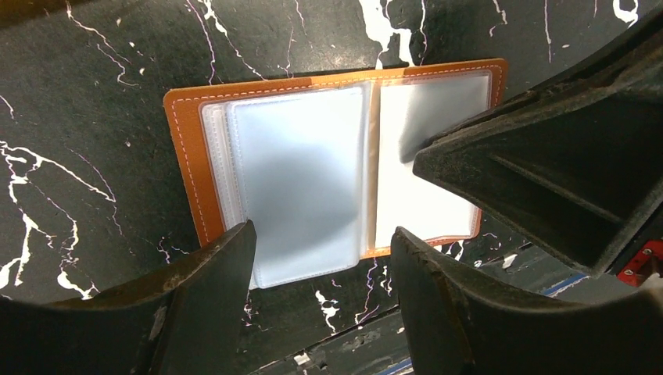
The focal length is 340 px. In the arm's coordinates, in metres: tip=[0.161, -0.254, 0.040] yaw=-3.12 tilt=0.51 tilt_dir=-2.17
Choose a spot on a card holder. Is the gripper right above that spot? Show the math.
Card holder: at (298, 146)
Spot straight below the gripper: (309, 211)
Offset right in the picture ≈ -0.004 m
Offset up in the picture ≈ 0.033 m
Picture right, in the arm's axes = (cos(yaw), sin(yaw)) = (cos(-3.12), sin(-3.12)) = (-1.000, -0.022)
Picture up, in the arm's axes = (-sin(yaw), cos(yaw)) = (0.022, -1.000)
Move = offset right · picture right + offset up · picture up = -0.004 · (-1.000, -0.022) + 0.033 · (0.022, -1.000) = (0.005, -0.033) m
Target = tip + move = (0.161, -0.254) + (0.005, -0.033) = (0.166, -0.287) m
Distance to move = √(0.005² + (-0.033)²) = 0.033 m
Lined up (within 0.02 m)? 0.033 ≥ 0.02, so no
